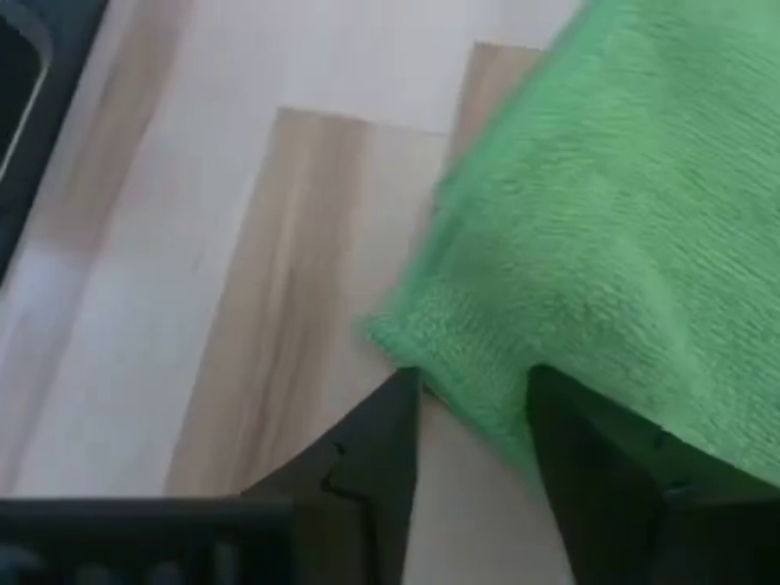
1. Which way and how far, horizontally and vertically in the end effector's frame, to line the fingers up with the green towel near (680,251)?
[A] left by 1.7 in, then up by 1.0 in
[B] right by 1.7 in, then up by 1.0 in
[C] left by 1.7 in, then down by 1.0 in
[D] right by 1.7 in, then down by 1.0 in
[B] right by 1.7 in, then up by 1.0 in
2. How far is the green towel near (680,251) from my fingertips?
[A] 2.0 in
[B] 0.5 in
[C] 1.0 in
[A] 2.0 in
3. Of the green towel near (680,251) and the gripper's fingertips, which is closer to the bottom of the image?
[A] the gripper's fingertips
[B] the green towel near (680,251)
[A] the gripper's fingertips
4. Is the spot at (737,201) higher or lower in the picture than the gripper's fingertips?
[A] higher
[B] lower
[A] higher
